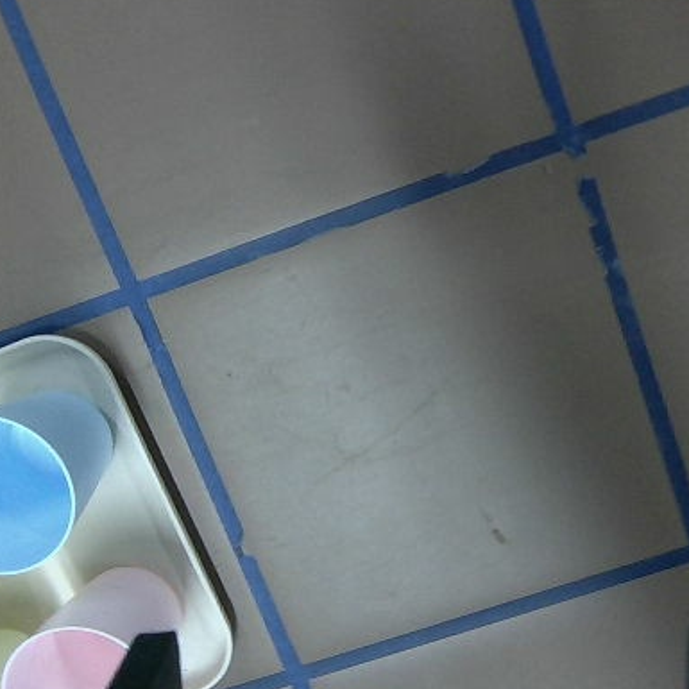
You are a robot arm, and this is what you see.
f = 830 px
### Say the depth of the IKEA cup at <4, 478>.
17.0 in

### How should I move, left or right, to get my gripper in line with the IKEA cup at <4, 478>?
Left

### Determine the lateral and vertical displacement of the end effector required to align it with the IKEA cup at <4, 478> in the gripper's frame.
8.0 in to the left / 1.6 in down

